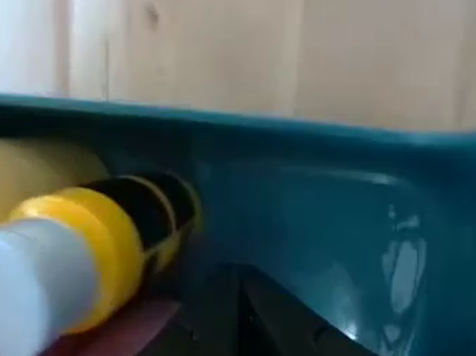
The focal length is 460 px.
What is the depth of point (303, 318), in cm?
7.6
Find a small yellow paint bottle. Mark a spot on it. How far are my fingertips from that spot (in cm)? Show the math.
Where the fingertips would meet: at (236, 293), depth ≈ 11.0 cm
Small yellow paint bottle: at (37, 279), depth ≈ 7.6 cm
Ahead = object depth - fingertip depth = 7.6 - 11.0 = -3.4 cm
Right of the fingertips ≈ -3.6 cm
Down from the fingertips ≈ -0.8 cm
Total distance = sqrt(ahead^2 + right^2 + down^2) = sqrt((-3.4)^2 + (-3.6)^2 + (-0.8)^2) = 5.0 cm
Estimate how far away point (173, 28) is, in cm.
16.4
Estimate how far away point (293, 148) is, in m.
0.154
